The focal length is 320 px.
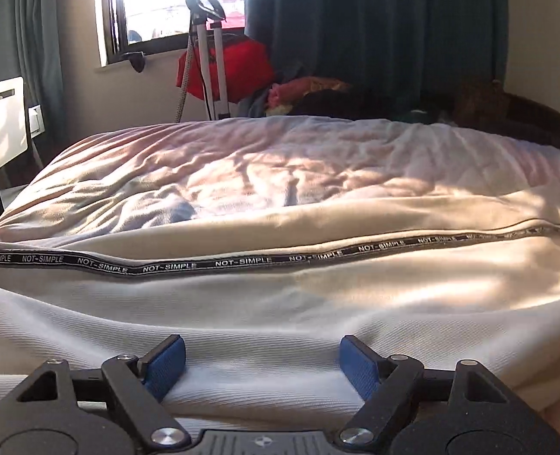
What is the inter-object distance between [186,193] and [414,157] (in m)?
0.416

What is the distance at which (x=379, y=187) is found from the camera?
0.428m

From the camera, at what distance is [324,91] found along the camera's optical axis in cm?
127.0

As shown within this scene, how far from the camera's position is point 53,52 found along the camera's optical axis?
1.258 metres

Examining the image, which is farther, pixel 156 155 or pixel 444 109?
pixel 444 109

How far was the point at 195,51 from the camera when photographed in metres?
1.091

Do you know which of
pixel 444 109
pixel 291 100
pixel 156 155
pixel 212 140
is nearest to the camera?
pixel 156 155

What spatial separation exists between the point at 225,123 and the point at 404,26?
144.3 centimetres

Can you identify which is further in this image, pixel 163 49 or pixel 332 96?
pixel 163 49

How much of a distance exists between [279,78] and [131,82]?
795 millimetres

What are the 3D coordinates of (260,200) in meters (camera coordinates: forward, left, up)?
(0.364, 0.022, 0.030)

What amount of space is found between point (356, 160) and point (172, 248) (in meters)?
0.366

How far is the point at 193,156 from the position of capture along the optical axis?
1.572ft

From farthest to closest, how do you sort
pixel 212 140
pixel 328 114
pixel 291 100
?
1. pixel 291 100
2. pixel 328 114
3. pixel 212 140

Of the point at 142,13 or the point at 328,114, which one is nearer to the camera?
the point at 328,114

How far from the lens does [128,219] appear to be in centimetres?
30.6

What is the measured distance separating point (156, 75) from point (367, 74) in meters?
1.104

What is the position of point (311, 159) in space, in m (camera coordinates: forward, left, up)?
(0.491, -0.049, 0.105)

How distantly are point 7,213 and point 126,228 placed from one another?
20.3 cm

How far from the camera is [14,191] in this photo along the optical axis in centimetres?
107.8

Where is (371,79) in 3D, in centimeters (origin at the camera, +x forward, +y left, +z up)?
(156.3, -49.4, 80.4)

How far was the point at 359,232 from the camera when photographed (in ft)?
0.856

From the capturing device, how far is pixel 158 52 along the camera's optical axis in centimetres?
146.4
